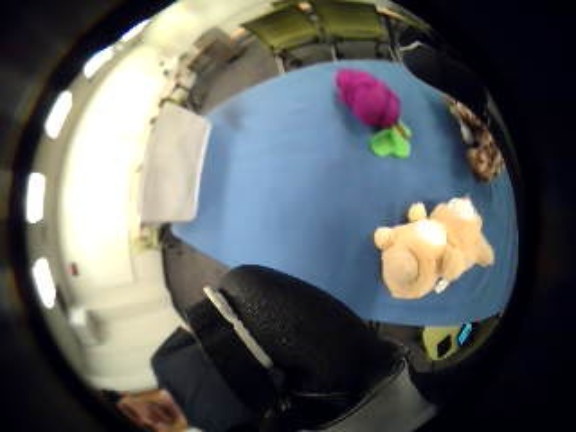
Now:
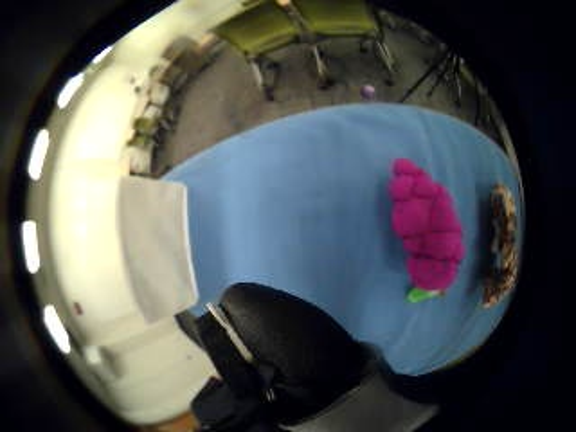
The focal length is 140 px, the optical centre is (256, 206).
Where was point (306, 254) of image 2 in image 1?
[291, 135]
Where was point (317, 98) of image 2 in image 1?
hidden
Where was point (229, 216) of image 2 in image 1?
[240, 129]
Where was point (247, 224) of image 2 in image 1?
[252, 129]
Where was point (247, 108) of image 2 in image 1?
hidden
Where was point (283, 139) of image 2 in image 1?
[282, 82]
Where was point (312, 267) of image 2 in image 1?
[294, 143]
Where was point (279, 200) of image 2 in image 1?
[276, 109]
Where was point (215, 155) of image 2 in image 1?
[237, 98]
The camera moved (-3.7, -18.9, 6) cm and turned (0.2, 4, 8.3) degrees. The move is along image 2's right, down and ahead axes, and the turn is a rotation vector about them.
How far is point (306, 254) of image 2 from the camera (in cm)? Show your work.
Same point in image 1: (291, 135)
Lens distortion: too large to triangulate
Depth by eye ≈ 16.3 cm
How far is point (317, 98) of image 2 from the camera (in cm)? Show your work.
Same point in image 1: hidden, so can't triangulate
Depth by eye ≈ 76.2 cm
